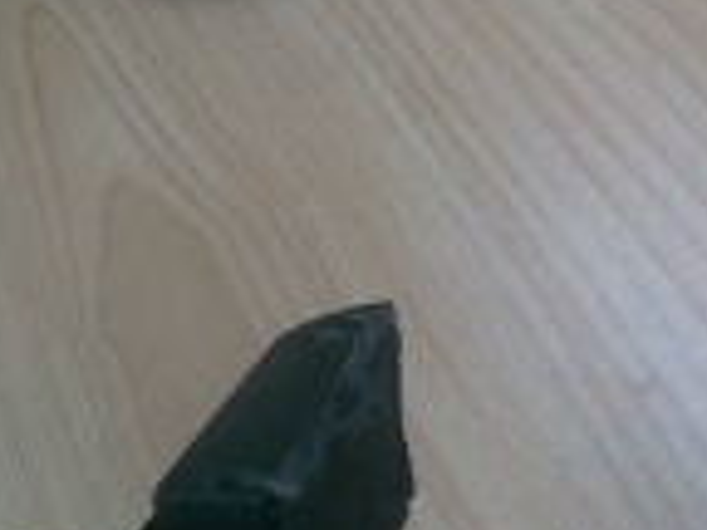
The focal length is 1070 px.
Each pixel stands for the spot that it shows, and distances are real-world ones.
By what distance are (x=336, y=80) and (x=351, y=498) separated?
14.6 cm

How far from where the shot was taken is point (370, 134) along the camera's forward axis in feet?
0.683

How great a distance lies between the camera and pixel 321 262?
0.639ft

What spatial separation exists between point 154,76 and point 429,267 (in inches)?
3.12

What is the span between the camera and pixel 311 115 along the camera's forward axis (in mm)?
215

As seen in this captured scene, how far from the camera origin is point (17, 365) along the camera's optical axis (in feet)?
0.664

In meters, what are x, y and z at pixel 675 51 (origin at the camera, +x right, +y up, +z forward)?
(0.061, 0.041, 0.198)

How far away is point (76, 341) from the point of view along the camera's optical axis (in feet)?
0.660

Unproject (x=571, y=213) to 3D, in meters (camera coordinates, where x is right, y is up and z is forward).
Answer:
(0.038, 0.009, 0.185)

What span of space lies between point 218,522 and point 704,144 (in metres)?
0.138

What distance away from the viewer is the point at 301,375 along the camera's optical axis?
0.292ft

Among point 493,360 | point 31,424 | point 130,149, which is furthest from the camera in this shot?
point 130,149

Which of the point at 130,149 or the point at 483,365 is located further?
the point at 130,149

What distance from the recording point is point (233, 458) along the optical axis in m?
0.076

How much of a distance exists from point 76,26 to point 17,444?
97mm

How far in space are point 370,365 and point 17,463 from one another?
11.7 cm

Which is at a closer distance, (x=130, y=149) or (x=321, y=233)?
(x=321, y=233)

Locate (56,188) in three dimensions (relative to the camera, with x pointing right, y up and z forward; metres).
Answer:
(-0.055, 0.014, 0.223)

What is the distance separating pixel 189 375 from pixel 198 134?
0.176 feet

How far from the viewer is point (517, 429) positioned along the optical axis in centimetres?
16.6

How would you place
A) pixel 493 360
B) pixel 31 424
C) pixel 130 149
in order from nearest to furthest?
pixel 493 360 < pixel 31 424 < pixel 130 149

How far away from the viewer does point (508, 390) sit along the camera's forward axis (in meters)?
0.170
